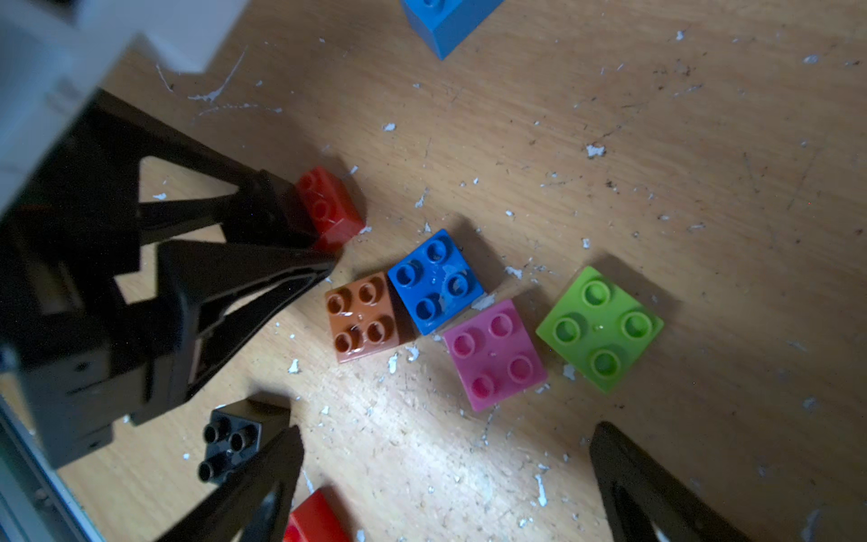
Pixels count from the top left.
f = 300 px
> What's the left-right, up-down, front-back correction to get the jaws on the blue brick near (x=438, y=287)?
0.1 cm left; 2.5 cm up; 4.8 cm forward
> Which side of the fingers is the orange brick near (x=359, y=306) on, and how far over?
3.6 cm left
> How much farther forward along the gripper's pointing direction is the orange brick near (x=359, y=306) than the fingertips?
5.1 cm
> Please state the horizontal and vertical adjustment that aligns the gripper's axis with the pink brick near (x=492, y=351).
2.0 cm right; 0.7 cm up
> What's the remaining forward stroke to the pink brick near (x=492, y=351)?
3.1 cm
